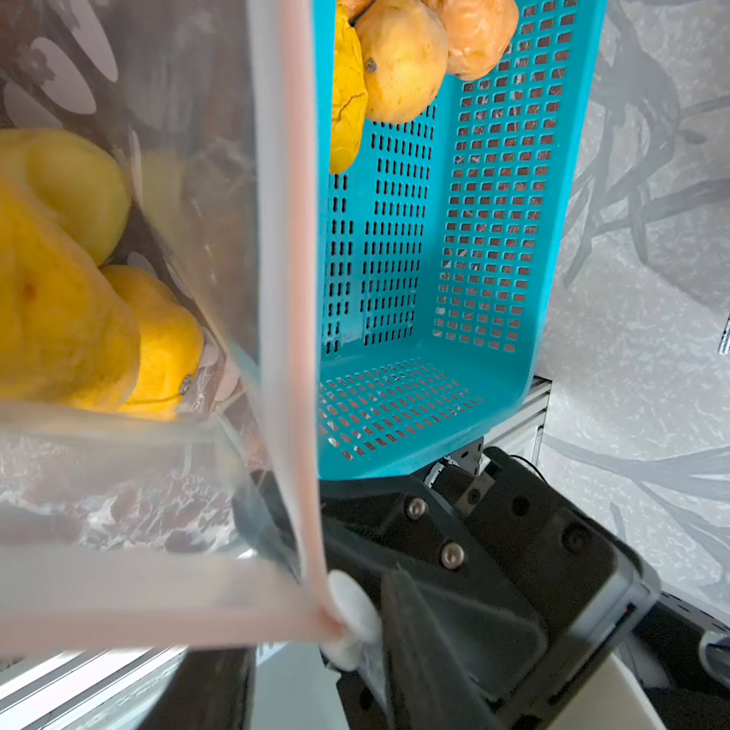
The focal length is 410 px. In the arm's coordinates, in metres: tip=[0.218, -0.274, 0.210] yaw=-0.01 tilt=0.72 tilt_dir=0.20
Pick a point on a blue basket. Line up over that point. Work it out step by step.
Blue basket: at (441, 216)
Where the gripper would land: (138, 409)
Gap right in the picture ~ 0.302 m
Gap up in the picture ~ 0.075 m
Picture right, in the arm's axes = (cos(yaw), sin(yaw)) = (cos(-0.01), sin(-0.01)) = (1.000, -0.010)
Picture up, in the arm's axes = (-sin(yaw), cos(yaw)) = (0.010, 1.000)
Move = gap right * picture right + gap up * picture up = 0.302 * (1.000, -0.010) + 0.075 * (0.010, 1.000) = (0.303, 0.072) m
Target = tip + move = (0.218, -0.274) + (0.303, 0.072) = (0.521, -0.202) m
Distance to move = sqrt(0.303**2 + 0.072**2) = 0.311 m
Lined up before moving (within 0.02 m)? 0.311 >= 0.02, so no
